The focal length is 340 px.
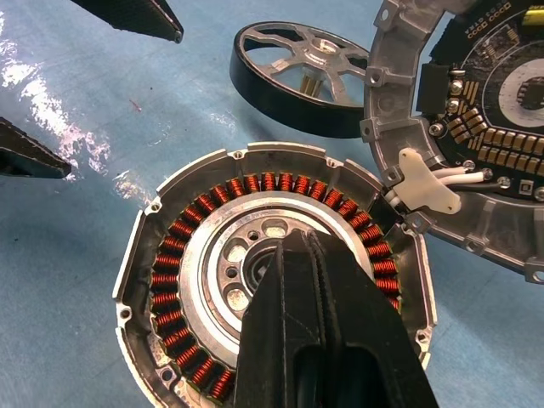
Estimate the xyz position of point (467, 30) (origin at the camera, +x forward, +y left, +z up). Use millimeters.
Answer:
(90, -54, 47)

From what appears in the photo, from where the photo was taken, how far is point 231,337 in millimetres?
94

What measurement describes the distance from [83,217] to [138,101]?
0.072 m

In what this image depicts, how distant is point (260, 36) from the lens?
6.36 inches

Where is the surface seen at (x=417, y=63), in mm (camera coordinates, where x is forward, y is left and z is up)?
(100, -44, 42)

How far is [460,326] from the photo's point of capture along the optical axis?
12.6 cm

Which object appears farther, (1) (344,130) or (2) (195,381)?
(1) (344,130)

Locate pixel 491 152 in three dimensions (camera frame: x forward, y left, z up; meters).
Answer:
(0.093, -0.062, 0.014)

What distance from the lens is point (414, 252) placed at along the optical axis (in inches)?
4.27

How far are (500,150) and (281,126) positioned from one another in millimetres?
103

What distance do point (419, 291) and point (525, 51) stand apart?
0.070m

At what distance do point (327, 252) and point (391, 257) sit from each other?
0.130ft

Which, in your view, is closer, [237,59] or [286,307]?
[286,307]

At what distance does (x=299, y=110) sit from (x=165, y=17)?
65 mm

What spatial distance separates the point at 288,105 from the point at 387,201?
5.6 centimetres

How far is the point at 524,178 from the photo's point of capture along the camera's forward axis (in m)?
0.091

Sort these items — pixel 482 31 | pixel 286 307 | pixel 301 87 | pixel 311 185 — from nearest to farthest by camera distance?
1. pixel 286 307
2. pixel 482 31
3. pixel 311 185
4. pixel 301 87

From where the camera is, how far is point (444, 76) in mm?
97

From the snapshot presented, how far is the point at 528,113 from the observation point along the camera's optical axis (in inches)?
3.39

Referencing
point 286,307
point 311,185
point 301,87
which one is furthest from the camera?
point 301,87

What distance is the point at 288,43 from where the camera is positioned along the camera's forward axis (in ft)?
0.530

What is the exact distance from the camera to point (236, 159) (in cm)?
12.3

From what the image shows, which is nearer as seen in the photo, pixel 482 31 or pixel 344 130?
pixel 482 31
